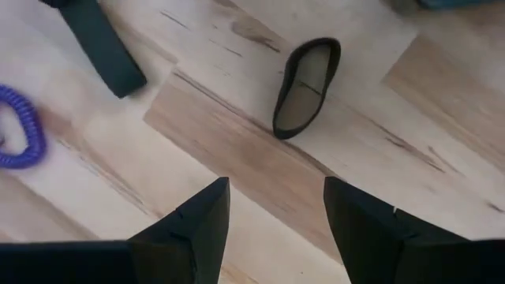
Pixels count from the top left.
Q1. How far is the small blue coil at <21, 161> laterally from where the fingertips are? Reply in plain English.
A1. Something like 163 mm to the left.

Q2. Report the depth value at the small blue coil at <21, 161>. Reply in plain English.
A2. Depth: 163 mm.

